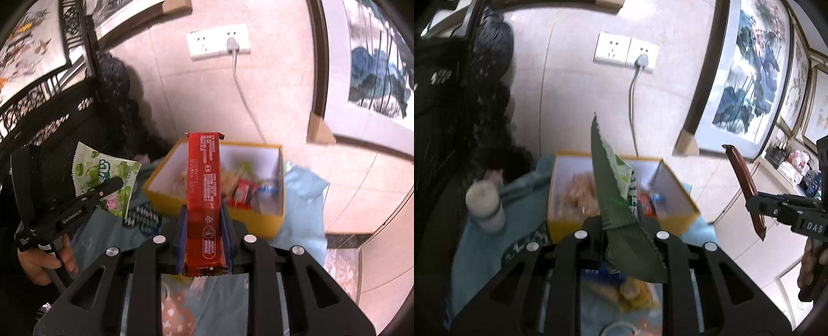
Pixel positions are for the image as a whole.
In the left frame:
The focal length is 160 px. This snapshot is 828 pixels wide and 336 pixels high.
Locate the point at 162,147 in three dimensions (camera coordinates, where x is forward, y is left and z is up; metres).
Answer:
(0.570, 0.156, 0.080)

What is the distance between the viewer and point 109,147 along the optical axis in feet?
1.772

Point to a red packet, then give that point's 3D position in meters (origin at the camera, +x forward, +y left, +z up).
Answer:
[244, 194], at (0.381, -0.098, -0.062)

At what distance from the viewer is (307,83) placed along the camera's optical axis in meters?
0.316

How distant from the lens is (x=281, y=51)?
286 millimetres

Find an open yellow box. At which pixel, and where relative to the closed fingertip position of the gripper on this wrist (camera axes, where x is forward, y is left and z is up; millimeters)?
(165, 199), offset (221, 90, -32)

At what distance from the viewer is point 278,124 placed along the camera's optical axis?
17.14 inches

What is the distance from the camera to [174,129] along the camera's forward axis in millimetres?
598

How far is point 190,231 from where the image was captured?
10.7 cm

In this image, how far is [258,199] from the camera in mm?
414

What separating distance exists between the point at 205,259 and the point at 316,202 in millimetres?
426

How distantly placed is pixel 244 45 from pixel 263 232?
1.497 feet

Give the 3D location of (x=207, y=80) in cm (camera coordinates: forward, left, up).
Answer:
(42.1, -0.8, 26.4)

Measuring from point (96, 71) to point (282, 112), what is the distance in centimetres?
64.4

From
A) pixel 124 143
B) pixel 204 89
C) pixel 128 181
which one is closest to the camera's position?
pixel 128 181

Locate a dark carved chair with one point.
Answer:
(52, 104)

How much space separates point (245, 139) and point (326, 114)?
0.278 meters

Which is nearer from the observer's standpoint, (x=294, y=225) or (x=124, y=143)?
(x=294, y=225)

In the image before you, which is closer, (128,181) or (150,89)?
(128,181)

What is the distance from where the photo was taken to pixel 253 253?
0.064 metres

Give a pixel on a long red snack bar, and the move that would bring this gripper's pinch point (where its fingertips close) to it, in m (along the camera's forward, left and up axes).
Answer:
(204, 181), offset (-0.011, 0.001, 0.028)
